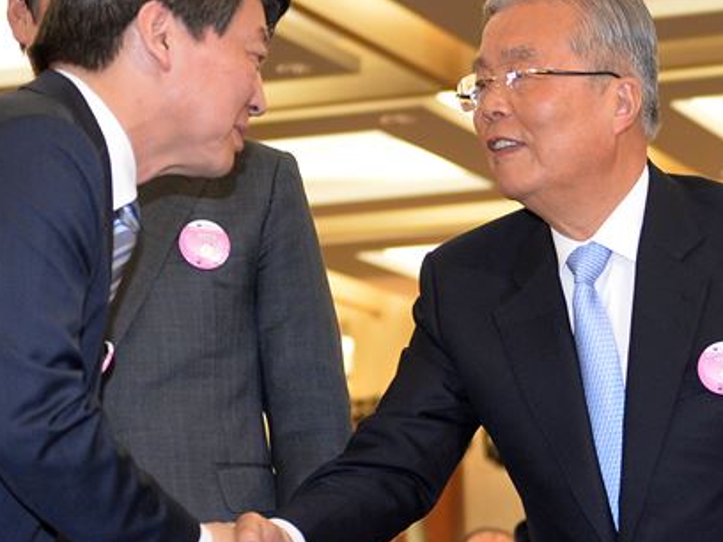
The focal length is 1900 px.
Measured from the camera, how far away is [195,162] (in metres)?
2.40

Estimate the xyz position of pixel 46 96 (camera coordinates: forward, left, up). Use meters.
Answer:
(2.20, 0.37, 0.20)

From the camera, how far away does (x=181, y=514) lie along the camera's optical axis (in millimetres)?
2243

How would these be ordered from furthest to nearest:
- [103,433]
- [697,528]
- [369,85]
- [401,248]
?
[401,248] → [369,85] → [697,528] → [103,433]

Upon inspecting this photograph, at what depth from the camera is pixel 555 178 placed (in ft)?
9.50

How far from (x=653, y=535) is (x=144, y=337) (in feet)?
2.55

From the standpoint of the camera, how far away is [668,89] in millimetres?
9765

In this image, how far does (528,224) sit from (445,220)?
1008 cm

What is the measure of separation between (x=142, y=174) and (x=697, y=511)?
95 centimetres

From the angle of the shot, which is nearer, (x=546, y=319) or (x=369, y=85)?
(x=546, y=319)

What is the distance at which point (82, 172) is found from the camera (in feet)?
6.76

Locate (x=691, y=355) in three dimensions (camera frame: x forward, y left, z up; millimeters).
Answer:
(2767, -479, -122)

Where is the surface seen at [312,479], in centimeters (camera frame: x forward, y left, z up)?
(286, 7, -31)

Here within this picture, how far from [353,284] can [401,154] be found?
4303 mm

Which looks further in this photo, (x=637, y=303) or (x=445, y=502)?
(x=445, y=502)

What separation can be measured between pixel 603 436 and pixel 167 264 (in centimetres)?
69

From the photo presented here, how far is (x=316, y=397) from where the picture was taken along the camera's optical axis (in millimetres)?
2812

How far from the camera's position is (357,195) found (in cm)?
1214

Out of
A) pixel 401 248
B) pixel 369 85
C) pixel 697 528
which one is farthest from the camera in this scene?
pixel 401 248

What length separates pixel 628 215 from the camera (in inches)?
115

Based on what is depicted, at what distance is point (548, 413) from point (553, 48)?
573mm

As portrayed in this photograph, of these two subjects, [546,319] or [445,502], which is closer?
[546,319]

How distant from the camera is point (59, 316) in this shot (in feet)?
6.56
